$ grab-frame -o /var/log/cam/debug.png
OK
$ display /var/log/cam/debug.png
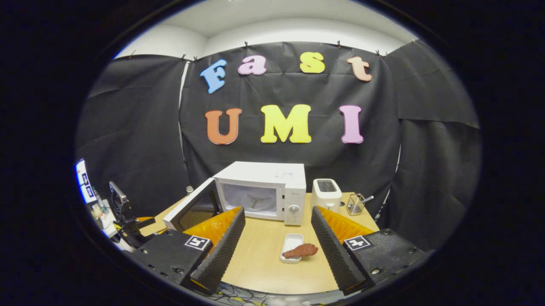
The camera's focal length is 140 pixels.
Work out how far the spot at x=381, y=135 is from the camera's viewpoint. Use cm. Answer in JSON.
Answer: {"value_cm": 77.2}
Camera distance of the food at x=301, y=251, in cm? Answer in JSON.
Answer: {"value_cm": 34.3}
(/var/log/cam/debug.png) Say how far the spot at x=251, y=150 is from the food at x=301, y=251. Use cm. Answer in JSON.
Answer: {"value_cm": 81.7}
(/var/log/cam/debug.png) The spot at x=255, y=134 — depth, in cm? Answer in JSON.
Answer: {"value_cm": 97.6}
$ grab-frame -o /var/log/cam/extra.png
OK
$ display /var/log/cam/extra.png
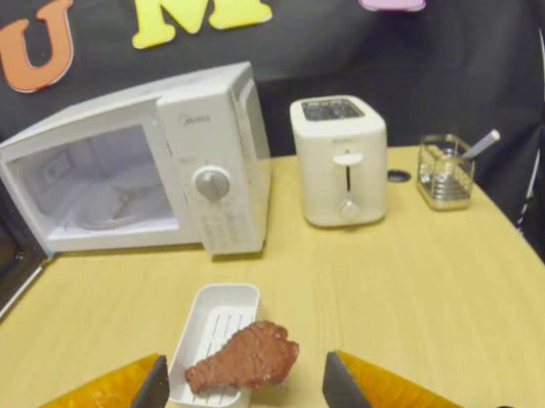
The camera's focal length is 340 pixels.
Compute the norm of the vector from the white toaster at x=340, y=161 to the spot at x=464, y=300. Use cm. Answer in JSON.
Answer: {"value_cm": 25.2}
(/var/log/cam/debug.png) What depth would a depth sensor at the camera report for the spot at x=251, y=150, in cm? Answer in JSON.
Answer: {"value_cm": 100.1}
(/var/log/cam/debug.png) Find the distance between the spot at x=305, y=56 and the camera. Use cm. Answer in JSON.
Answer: {"value_cm": 76.4}
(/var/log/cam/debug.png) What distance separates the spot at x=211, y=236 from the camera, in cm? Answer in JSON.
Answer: {"value_cm": 8.1}
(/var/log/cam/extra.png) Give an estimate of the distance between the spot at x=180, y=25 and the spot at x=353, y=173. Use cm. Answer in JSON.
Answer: {"value_cm": 62.2}
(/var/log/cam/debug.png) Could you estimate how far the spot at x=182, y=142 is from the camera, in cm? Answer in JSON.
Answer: {"value_cm": 100.4}
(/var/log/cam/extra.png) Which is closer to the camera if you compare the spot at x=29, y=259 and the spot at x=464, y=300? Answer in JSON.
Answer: {"value": "spot at x=464, y=300"}
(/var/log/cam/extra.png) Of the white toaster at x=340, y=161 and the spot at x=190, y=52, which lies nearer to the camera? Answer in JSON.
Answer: {"value": "white toaster at x=340, y=161"}
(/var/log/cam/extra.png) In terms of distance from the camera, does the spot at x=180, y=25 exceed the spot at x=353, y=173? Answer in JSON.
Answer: {"value": true}
